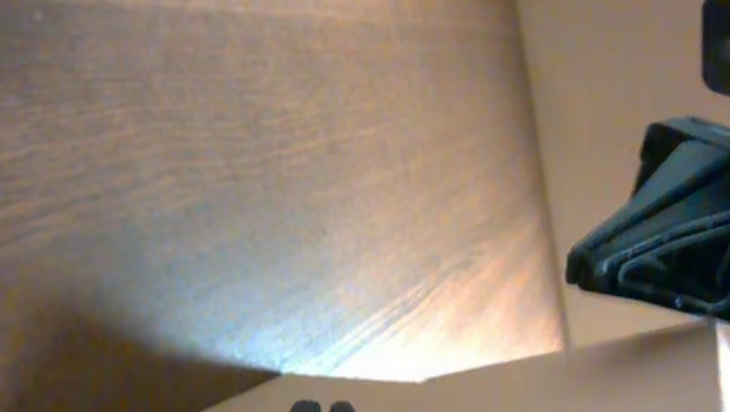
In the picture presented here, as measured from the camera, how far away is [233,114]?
12.38 inches

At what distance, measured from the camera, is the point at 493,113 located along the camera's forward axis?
0.74 m

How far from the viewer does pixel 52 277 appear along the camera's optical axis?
21.3 centimetres

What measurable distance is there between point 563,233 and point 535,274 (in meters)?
0.19

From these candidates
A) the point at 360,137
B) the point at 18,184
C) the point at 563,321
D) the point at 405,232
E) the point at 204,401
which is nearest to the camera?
the point at 18,184

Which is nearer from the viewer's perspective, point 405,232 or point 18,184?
point 18,184

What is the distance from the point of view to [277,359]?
321mm

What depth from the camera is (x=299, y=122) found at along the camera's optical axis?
14.46 inches

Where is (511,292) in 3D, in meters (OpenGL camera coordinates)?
(0.201, -0.119, -0.734)

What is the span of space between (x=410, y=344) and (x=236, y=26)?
299mm

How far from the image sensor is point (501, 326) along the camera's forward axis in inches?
26.81

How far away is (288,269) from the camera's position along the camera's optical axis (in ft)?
1.11

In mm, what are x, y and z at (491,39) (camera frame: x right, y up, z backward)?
(177, 232, -767)

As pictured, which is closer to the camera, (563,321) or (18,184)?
(18,184)

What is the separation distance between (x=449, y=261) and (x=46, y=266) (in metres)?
0.42

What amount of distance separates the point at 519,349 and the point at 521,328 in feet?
0.10

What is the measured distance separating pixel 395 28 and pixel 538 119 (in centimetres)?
55.0

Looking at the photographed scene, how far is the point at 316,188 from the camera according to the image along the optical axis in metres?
0.38

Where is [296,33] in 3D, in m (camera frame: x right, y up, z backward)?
(-0.049, 0.121, -0.377)

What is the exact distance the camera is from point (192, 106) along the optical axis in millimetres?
288

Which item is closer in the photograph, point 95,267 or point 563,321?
point 95,267

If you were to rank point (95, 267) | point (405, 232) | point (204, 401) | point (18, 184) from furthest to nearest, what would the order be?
point (405, 232) > point (204, 401) > point (95, 267) > point (18, 184)

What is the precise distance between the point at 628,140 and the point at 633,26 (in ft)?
0.59
